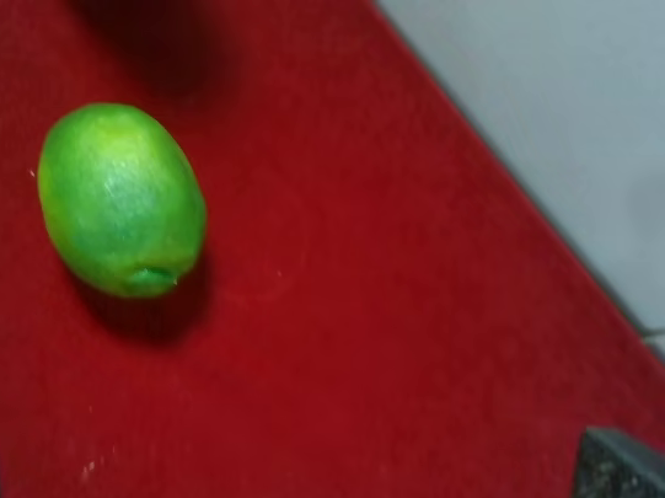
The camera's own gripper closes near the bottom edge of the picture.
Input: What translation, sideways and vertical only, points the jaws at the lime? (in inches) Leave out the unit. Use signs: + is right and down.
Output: -2.1, -0.1
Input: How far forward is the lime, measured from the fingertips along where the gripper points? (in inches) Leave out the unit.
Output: 6.9
